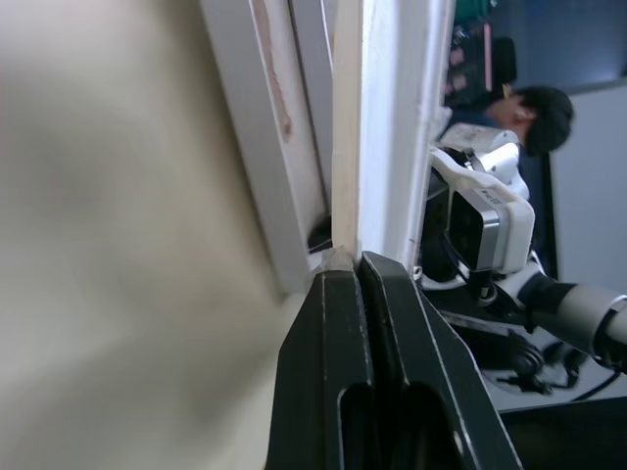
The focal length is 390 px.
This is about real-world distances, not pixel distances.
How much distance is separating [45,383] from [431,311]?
0.092 metres

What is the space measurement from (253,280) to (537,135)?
103.8 cm

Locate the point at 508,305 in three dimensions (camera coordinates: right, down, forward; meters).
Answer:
(0.192, 0.067, 0.375)

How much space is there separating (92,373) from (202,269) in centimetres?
4.8

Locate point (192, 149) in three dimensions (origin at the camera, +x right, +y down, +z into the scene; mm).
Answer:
(-41, -30, 131)

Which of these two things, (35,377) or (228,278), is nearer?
(35,377)

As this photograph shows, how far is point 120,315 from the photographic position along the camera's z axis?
109mm

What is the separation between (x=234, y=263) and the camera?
15.3 centimetres

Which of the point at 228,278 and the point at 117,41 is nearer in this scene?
the point at 117,41

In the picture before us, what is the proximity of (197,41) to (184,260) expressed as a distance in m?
0.074

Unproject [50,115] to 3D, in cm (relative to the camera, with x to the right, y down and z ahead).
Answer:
(-6.2, -2.9, 9.0)

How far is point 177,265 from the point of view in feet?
0.418

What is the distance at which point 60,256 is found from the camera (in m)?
0.094

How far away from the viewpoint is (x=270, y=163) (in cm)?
16.2

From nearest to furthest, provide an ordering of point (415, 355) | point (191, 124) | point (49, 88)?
1. point (415, 355)
2. point (49, 88)
3. point (191, 124)

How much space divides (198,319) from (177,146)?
0.060 metres

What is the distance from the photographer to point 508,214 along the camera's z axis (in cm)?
19.4

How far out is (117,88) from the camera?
0.105 m

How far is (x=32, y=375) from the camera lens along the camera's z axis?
90 millimetres

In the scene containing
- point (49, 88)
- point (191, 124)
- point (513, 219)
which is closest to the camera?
point (49, 88)

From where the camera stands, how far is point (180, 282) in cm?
12.8

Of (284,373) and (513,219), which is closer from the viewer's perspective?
(284,373)

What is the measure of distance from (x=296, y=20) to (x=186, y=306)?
16.2 centimetres
